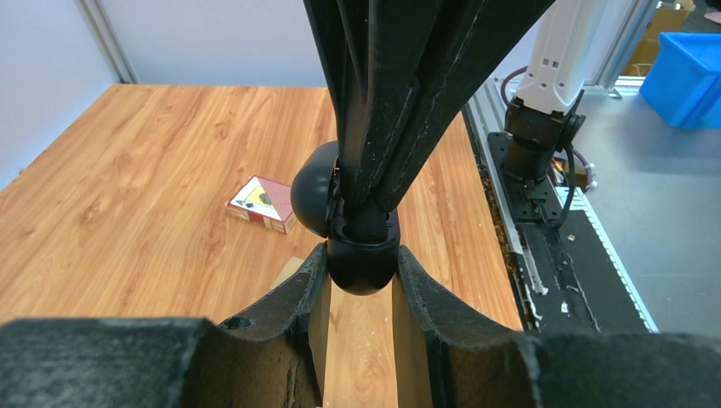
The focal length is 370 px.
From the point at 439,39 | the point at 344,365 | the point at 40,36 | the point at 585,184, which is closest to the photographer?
the point at 439,39

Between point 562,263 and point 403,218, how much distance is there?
0.674ft

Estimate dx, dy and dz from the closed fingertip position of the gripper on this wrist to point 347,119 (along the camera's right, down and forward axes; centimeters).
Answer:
(-0.4, -4.3, -4.3)

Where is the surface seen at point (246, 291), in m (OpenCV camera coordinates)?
(-0.139, 0.097, 0.421)

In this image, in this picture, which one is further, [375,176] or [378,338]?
[378,338]

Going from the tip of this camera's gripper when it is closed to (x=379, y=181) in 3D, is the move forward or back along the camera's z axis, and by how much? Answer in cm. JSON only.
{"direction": "back", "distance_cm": 4.3}

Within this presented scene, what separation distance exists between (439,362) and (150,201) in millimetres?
563

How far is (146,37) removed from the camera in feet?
2.425

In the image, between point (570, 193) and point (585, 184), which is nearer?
point (570, 193)

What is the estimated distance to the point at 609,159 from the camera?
23.48 inches

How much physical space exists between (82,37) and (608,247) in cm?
95.2

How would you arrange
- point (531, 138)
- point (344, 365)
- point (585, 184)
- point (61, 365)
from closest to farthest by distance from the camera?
point (61, 365) → point (344, 365) → point (531, 138) → point (585, 184)

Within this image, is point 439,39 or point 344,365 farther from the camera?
point 344,365

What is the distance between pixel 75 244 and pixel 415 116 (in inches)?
21.38

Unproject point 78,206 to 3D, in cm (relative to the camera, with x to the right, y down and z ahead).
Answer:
(-40.6, 0.0, 51.1)

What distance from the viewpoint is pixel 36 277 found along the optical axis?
1.414 feet

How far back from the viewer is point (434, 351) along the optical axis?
0.061 meters

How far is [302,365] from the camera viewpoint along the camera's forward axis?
0.066 metres

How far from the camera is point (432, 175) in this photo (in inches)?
22.18

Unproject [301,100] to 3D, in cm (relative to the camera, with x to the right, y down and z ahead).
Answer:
(-12.8, -20.7, 71.2)

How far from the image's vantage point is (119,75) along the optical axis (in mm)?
778

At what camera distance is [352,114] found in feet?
0.334

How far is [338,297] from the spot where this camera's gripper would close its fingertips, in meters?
0.284

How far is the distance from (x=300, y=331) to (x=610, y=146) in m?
0.708

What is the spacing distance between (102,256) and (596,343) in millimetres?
549

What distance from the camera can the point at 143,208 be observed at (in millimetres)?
509

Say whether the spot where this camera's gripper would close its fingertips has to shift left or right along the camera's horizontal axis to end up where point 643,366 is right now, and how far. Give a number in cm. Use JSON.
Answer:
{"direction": "right", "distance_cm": 2.6}
